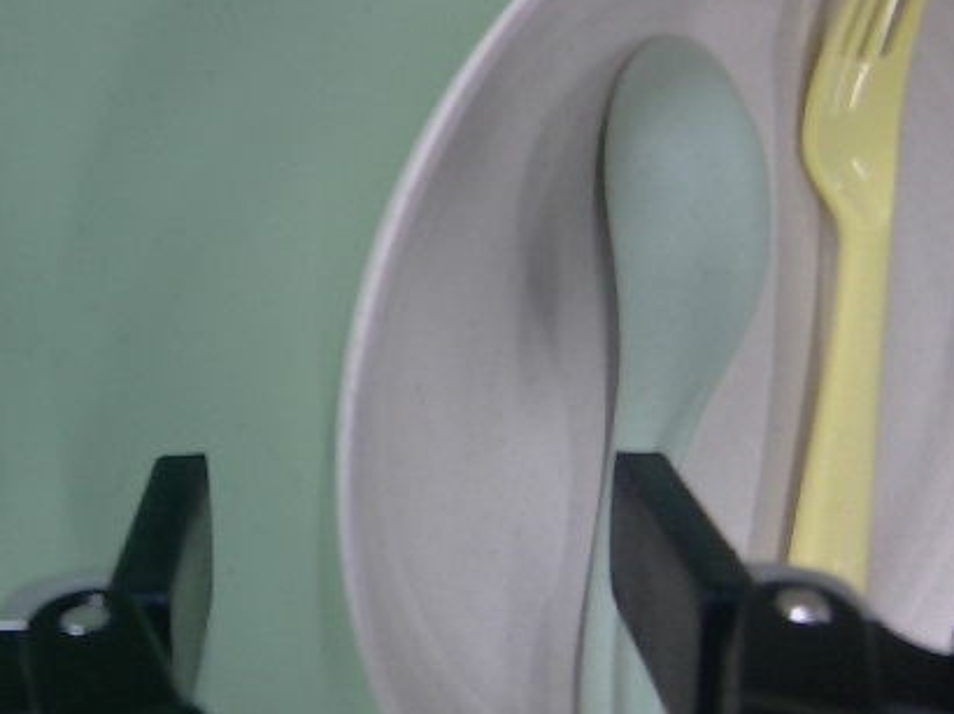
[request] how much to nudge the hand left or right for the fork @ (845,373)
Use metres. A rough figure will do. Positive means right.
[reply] 0.09
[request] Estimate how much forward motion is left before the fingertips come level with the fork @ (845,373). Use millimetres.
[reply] 68
